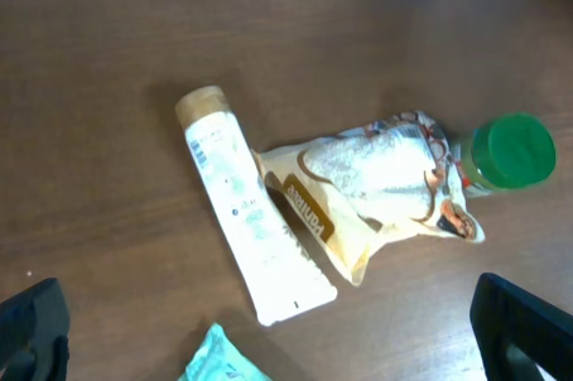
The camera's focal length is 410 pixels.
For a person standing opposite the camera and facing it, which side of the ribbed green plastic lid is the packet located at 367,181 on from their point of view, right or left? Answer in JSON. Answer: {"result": "right"}
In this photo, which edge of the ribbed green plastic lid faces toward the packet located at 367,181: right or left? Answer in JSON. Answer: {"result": "left"}
